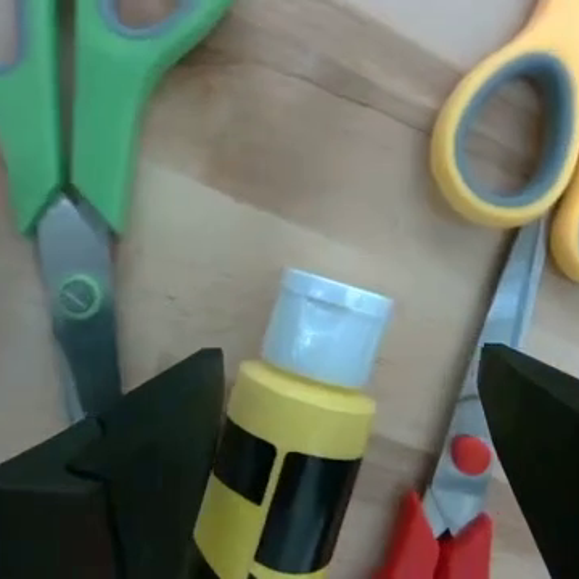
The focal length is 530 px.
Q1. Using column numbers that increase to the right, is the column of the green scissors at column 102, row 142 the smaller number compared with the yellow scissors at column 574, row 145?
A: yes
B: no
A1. A

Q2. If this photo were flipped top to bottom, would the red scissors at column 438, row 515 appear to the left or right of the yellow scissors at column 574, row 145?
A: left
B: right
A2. A

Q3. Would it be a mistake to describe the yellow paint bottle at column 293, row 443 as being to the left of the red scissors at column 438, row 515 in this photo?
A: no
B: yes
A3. A

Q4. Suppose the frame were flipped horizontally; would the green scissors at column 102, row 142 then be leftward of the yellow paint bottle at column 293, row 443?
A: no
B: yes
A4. A

